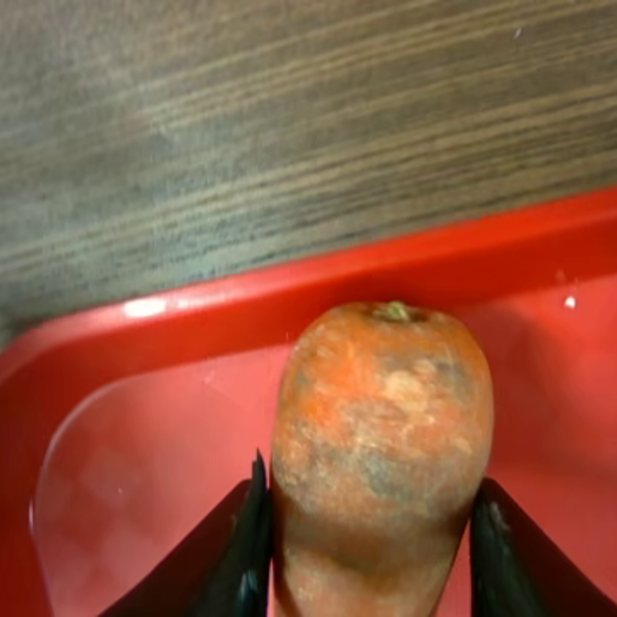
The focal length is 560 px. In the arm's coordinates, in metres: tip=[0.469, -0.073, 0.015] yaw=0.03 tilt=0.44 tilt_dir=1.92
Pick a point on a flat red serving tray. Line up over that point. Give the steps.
Flat red serving tray: at (98, 335)
Going straight down, the gripper lands at: (367, 506)
Error right in the picture ≈ -0.053 m
Error up in the picture ≈ 0.029 m
Picture right, in the arm's axes = (cos(yaw), sin(yaw)) = (cos(0.03), sin(0.03)) = (1.000, 0.030)
Picture up, in the arm's axes = (-sin(yaw), cos(yaw)) = (-0.030, 1.000)
Move = error right * picture right + error up * picture up = -0.053 * (1.000, 0.030) + 0.029 * (-0.030, 1.000) = (-0.054, 0.027) m
Goal = tip + move = (0.469, -0.073) + (-0.054, 0.027) = (0.415, -0.046) m
Distance to move = sqrt((-0.054)^2 + 0.027^2) = 0.060 m
Lined up before the move (within 0.02 m)? 0.060 >= 0.02, so no
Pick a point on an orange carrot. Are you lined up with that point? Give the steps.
Orange carrot: at (381, 420)
Going straight down, the gripper lands at: (367, 506)
Error right in the picture ≈ 0.004 m
Error up in the picture ≈ 0.018 m
Picture right, in the arm's axes = (cos(yaw), sin(yaw)) = (cos(0.03), sin(0.03)) = (1.000, 0.030)
Picture up, in the arm's axes = (-sin(yaw), cos(yaw)) = (-0.030, 1.000)
Move = error right * picture right + error up * picture up = 0.004 * (1.000, 0.030) + 0.018 * (-0.030, 1.000) = (0.003, 0.018) m
Goal = tip + move = (0.469, -0.073) + (0.003, 0.018) = (0.472, -0.055) m
Distance to move = sqrt(0.003^2 + 0.018^2) = 0.018 m
Lined up (within 0.02 m)? 0.018 < 0.02, so yes
